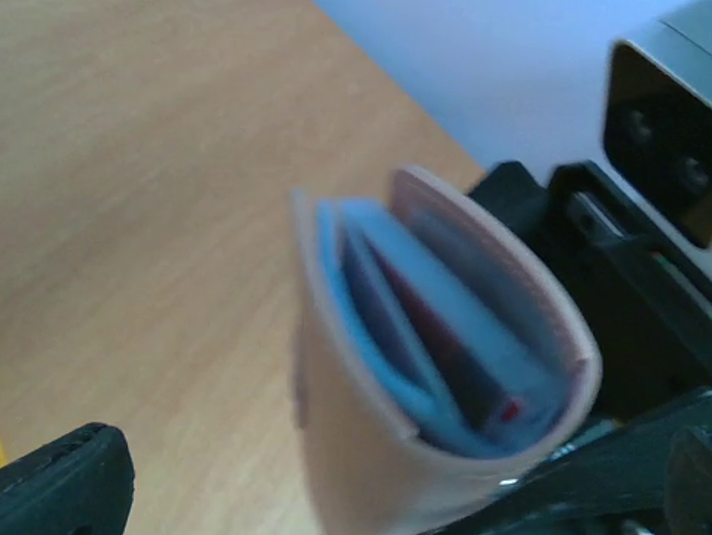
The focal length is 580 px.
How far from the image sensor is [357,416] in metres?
0.100

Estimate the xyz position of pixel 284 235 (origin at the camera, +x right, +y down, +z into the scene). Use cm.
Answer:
(-6.9, -3.1, 56.1)

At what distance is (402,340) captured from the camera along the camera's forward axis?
104 millimetres

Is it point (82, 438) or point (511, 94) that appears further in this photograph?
point (511, 94)

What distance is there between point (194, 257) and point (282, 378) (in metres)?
0.127

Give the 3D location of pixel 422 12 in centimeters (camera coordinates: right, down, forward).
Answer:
(8.7, -33.3, 73.6)

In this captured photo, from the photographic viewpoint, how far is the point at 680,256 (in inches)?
6.26

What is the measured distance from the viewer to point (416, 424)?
0.309 ft

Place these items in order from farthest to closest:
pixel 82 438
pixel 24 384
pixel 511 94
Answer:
1. pixel 511 94
2. pixel 24 384
3. pixel 82 438

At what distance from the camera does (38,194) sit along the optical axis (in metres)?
0.456

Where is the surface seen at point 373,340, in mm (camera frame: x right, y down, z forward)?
(3, 14, 108)

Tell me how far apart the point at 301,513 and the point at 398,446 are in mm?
391

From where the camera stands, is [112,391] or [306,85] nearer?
[112,391]

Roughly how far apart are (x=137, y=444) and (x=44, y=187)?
21.3 cm

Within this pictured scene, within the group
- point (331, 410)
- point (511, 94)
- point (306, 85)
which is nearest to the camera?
point (331, 410)

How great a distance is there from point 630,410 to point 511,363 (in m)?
0.082

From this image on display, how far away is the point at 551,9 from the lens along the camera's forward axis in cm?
66.4

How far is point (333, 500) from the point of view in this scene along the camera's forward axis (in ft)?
0.439

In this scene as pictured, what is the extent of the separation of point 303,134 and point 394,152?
0.126 meters

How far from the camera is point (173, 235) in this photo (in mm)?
500

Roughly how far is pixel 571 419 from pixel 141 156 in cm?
50.0

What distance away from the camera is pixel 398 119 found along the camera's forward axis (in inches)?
29.36

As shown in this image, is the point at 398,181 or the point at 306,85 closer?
the point at 398,181
